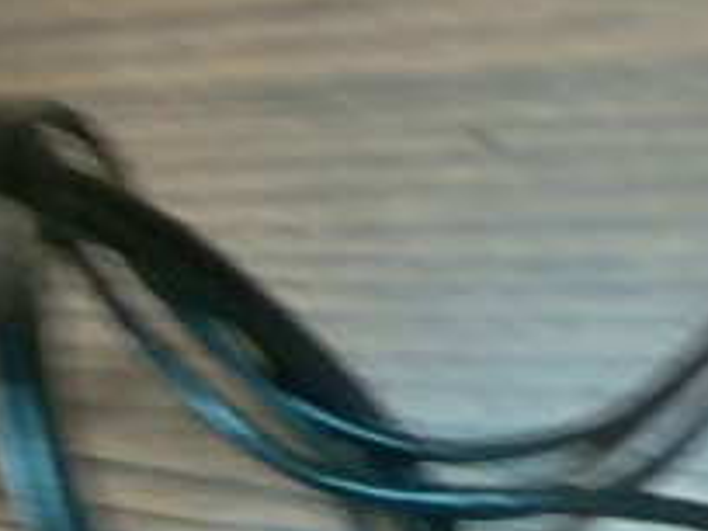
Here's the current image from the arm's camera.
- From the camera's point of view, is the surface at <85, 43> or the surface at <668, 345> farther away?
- The surface at <85, 43>
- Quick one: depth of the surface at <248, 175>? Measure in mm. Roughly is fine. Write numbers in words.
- Two hundred seventy-nine millimetres
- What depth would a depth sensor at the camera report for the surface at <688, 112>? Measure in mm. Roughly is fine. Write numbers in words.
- Two hundred seventy-one millimetres
